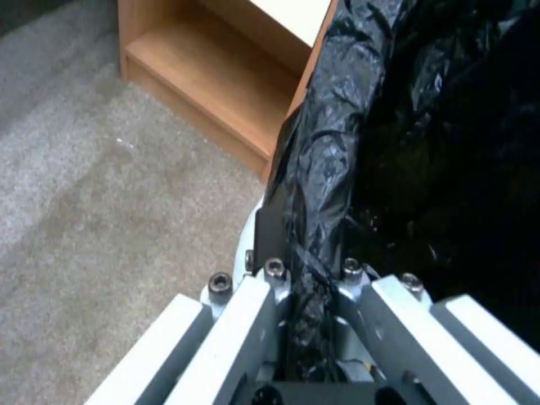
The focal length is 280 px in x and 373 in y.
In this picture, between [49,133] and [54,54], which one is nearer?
[49,133]

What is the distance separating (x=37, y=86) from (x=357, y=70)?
69.9cm

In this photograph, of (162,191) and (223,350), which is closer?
(223,350)

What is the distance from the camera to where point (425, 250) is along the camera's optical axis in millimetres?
217

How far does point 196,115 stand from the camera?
0.640 m

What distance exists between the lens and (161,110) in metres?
0.648

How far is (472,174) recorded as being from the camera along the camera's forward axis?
190 millimetres

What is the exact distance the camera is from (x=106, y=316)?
0.426 meters

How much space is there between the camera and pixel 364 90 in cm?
10.7

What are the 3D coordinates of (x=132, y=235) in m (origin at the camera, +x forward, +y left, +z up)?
(0.497, 0.247, -0.046)

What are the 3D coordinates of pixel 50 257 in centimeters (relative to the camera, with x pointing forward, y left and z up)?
(43.5, 34.8, -6.7)

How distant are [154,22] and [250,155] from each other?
1.084ft

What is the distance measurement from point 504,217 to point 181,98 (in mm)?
602

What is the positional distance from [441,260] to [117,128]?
2.001ft

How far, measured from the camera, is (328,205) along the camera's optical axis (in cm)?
10.0

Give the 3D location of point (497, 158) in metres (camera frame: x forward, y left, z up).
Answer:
(0.179, -0.150, 0.021)

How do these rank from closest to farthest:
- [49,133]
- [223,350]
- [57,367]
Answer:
1. [223,350]
2. [57,367]
3. [49,133]

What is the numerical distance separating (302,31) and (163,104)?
1.231ft

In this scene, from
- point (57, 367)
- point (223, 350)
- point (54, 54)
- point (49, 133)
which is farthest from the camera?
point (54, 54)

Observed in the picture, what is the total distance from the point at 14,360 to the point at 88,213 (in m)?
0.188

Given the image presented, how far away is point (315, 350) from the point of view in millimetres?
88

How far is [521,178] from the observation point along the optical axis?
0.562ft

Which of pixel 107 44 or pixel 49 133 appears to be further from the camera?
pixel 107 44
